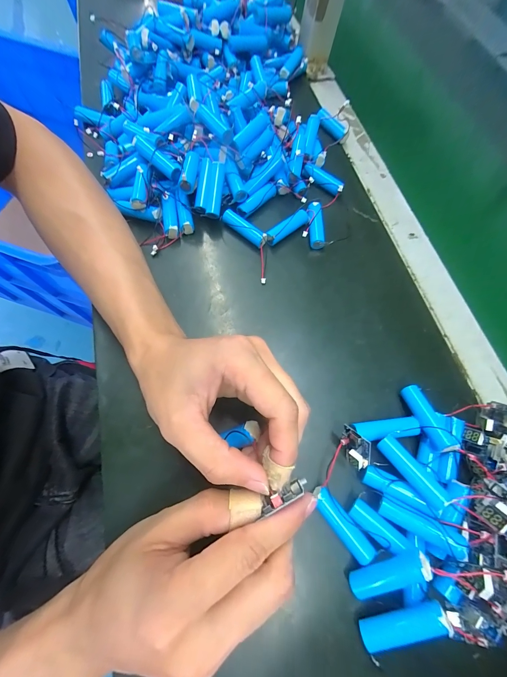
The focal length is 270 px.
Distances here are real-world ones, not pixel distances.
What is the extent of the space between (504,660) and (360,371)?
20.0 cm

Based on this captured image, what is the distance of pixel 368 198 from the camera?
305 mm

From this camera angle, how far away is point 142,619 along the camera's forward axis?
0.109 m

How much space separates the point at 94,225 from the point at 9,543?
34.5cm

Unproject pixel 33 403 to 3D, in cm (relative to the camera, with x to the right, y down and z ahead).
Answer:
(-26.3, 7.8, 32.4)

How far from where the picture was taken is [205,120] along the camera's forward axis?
0.905 ft

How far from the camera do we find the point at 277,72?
358 millimetres

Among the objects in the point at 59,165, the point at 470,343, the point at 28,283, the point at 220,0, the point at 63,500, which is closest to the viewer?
the point at 59,165

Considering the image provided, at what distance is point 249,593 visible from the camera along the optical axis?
0.122 meters

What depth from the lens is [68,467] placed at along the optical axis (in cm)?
32.1

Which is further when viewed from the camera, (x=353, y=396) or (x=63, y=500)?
(x=63, y=500)

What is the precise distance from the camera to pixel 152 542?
5.45 inches

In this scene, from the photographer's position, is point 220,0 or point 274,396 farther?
point 220,0

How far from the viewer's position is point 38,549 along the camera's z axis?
298 mm

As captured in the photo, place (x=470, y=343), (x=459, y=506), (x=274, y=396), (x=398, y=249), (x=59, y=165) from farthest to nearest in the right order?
(x=398, y=249) → (x=470, y=343) → (x=59, y=165) → (x=459, y=506) → (x=274, y=396)

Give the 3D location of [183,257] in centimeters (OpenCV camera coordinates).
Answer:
(-7.2, -8.3, 27.8)

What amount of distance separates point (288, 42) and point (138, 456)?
22.38 inches

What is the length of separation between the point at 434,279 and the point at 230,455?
0.263 m

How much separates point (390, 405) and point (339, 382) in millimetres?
46

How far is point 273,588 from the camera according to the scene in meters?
0.123

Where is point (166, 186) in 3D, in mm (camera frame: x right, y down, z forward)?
(-90, -158, 282)

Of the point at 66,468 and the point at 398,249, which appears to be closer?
the point at 398,249
